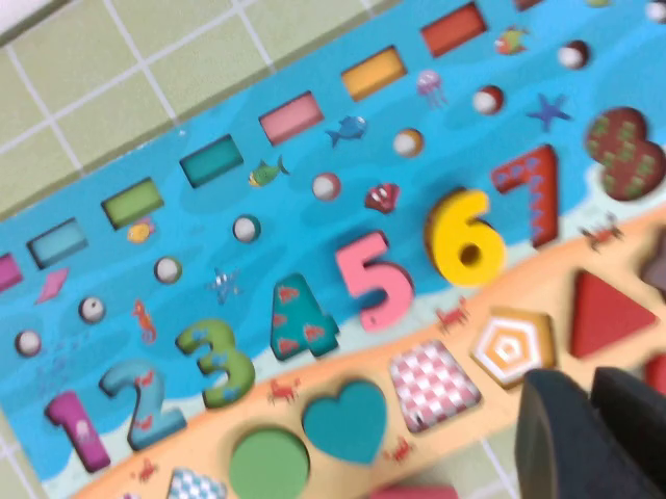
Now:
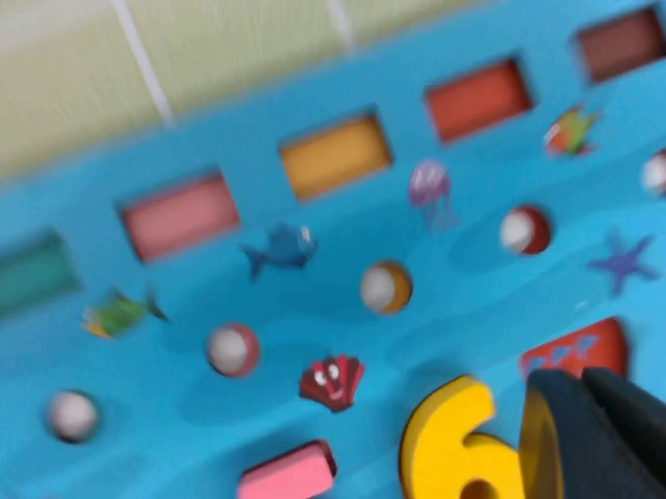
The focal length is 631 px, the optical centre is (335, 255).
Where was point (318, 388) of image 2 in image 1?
[375, 202]
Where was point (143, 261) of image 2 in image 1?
[273, 145]
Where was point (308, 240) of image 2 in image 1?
[362, 123]
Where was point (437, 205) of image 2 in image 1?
[434, 93]
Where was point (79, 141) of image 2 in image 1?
[235, 84]
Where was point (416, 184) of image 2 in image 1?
[421, 84]
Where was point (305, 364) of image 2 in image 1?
[366, 190]
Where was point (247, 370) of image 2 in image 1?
[334, 196]
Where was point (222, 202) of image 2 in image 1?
[313, 107]
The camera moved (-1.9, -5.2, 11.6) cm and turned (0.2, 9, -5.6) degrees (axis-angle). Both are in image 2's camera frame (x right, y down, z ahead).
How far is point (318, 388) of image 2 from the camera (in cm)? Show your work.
Match in image 1: (375, 202)
Lens distortion: small
Without the rotation = (375, 202) rotated by (-0.2, -9, 5.6) degrees = (281, 203)
Shift in y = 203 − 388 = -185 px
Pixels from centre = 203 − 255 = -52 px
Depth = (focal length × move down − pixels from centre × move ahead) ÷ shift = (631 × (-5.2) − (-52) × 11.6) ÷ (-185) = (-3281.2 − (-603.2)) ÷ (-185) = -2678 ÷ (-185) = 14.5 cm
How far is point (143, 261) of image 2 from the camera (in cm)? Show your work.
Match in image 1: (273, 145)
Lens distortion: small
Without the rotation = (273, 145) rotated by (-0.2, -9, 5.6) degrees = (182, 134)
Shift in y = 134 − 261 = -127 px
Pixels from centre = 134 − 255 = -121 px
Depth = (focal length × move down − pixels from centre × move ahead) ÷ shift = (631 × (-5.2) − (-121) × 11.6) ÷ (-127) = (-3281.2 − (-1403.6)) ÷ (-127) = -1877.6 ÷ (-127) = 14.8 cm
